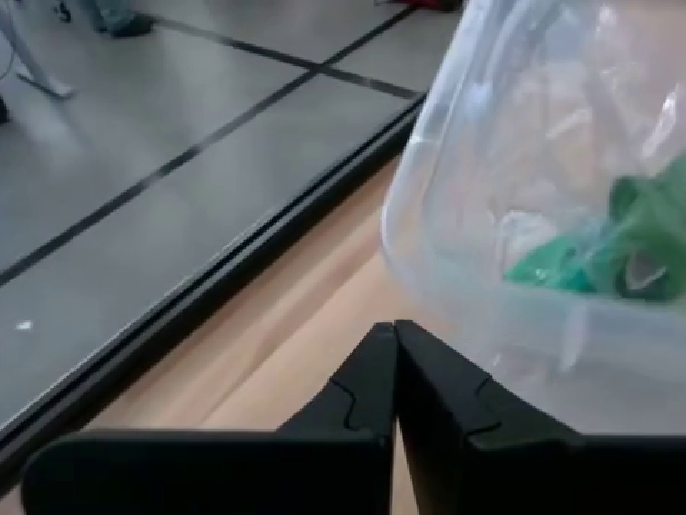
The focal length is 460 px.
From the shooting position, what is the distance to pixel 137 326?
0.972 ft

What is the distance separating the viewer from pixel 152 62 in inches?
110.28

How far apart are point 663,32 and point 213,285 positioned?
478 millimetres

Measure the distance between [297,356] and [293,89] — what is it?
221.9 cm

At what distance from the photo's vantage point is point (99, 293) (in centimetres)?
158.4

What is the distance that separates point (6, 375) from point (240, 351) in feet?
4.970

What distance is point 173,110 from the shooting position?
2352mm

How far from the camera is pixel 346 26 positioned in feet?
8.711

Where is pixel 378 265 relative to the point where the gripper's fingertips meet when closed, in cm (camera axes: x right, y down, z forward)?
(1.3, -1.4, 21.4)

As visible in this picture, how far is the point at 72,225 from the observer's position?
6.096 feet

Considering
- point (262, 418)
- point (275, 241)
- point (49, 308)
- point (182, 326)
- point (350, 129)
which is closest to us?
point (262, 418)

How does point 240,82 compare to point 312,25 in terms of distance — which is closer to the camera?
point 240,82

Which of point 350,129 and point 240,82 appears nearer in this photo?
point 350,129

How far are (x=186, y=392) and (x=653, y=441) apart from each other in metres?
0.280

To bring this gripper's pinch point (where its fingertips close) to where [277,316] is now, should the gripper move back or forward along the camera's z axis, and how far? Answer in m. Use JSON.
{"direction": "forward", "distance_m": 0.196}

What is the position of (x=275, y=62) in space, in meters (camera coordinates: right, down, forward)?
(-0.370, -1.065, 2.536)

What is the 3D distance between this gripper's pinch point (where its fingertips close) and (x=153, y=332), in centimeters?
22.5

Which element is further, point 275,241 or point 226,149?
point 226,149

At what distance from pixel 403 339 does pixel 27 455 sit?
27.1cm

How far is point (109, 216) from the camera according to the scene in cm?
185.6

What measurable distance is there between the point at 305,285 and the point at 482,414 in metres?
0.262

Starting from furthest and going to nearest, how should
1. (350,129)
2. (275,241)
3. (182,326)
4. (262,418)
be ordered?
(350,129)
(275,241)
(182,326)
(262,418)

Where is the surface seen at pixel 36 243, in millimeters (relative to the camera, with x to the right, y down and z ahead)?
(-1207, -53, 1828)

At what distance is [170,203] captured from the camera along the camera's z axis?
1.847 m

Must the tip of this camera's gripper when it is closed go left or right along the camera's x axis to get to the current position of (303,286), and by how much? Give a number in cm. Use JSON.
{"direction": "left", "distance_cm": 3.9}

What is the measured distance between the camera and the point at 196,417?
269 mm

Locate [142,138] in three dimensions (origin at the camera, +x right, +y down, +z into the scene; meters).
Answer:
(-0.963, -0.572, 2.231)
